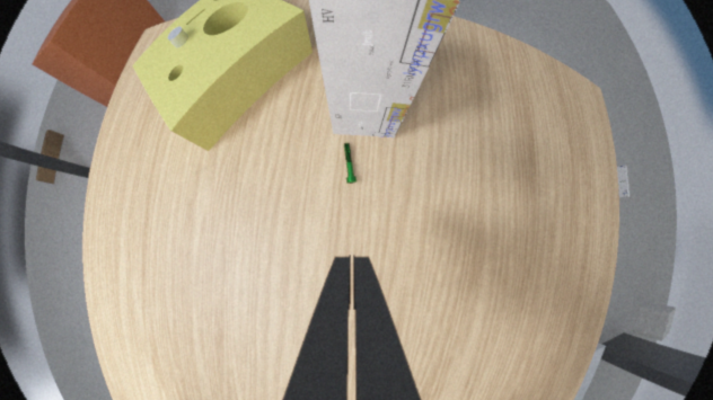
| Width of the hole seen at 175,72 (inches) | 0.7 in |
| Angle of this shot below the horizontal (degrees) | 84° |
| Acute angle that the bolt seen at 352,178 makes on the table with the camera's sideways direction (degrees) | 82° |
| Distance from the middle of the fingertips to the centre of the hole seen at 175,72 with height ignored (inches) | 8.8 in |
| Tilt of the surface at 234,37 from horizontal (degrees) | 0° |
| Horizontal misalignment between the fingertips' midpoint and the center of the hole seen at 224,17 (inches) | 9.8 in |
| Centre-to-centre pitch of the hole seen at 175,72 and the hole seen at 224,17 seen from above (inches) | 2.9 in |
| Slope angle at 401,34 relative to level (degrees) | 90° |
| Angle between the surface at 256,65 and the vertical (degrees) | 0° |
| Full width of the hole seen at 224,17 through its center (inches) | 2.0 in |
